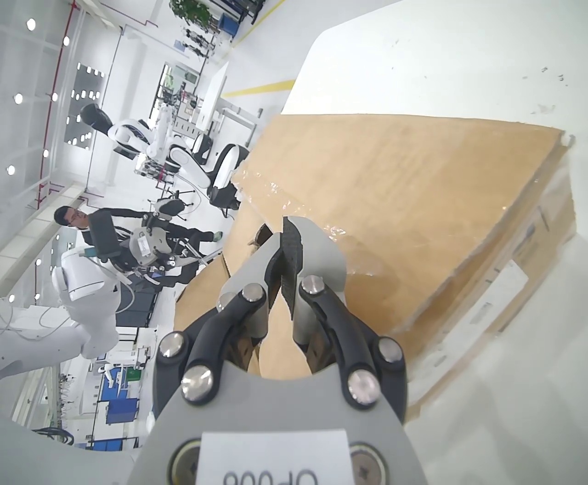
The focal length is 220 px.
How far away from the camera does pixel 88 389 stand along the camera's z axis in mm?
4175

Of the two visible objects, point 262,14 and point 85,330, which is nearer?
point 85,330

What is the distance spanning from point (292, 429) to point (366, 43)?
1.944ft

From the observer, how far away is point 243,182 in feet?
1.028

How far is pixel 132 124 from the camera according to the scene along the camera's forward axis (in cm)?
167.3

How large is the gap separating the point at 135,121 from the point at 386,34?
2.000 meters

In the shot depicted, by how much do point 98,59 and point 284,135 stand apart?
8.000 metres

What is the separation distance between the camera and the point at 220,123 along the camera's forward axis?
11.760 feet

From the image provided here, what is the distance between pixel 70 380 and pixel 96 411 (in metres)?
0.908

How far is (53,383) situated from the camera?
4157 millimetres

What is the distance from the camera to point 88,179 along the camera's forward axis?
18.437 ft

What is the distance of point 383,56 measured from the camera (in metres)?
0.372

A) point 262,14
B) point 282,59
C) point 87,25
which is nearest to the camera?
point 282,59

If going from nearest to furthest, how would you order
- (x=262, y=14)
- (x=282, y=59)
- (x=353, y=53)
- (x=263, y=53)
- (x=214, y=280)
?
(x=214, y=280) < (x=353, y=53) < (x=282, y=59) < (x=263, y=53) < (x=262, y=14)

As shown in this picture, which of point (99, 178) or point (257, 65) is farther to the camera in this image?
point (99, 178)

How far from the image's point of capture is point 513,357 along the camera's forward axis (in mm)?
170

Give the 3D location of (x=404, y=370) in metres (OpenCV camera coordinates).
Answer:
(0.036, 0.040, 0.063)

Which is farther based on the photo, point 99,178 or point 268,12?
point 99,178

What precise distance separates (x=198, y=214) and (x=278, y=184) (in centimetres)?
419.9

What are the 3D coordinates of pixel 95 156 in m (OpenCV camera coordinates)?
(-4.773, -2.055, 5.438)

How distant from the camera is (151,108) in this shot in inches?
228.30

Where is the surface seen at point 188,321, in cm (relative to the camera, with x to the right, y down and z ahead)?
(-12.9, 11.5, 30.0)

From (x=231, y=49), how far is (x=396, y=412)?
6342 mm
